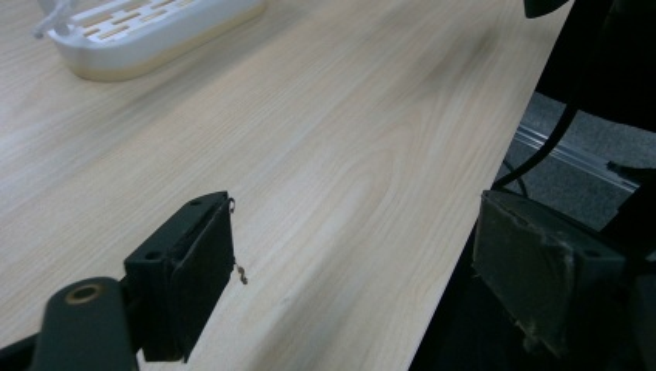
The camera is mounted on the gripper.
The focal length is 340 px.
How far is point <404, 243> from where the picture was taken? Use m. 0.172 metres
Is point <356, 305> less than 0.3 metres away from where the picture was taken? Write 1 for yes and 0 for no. 1
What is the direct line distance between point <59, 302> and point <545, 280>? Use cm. 9.0 centimetres
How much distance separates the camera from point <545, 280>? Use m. 0.064 metres
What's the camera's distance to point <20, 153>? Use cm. 17.7 centimetres
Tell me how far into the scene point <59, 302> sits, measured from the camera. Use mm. 59 millimetres
